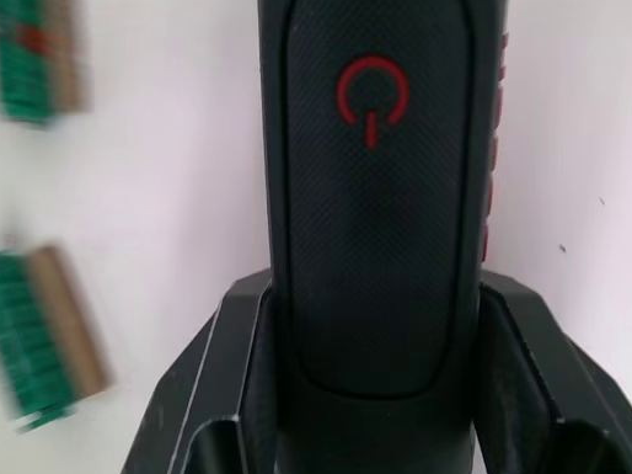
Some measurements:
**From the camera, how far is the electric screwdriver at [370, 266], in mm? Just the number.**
68

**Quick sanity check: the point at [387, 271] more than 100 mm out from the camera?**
no

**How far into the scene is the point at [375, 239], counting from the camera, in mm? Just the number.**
68

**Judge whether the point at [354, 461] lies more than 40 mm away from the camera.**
yes

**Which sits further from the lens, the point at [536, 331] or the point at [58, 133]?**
point at [58, 133]

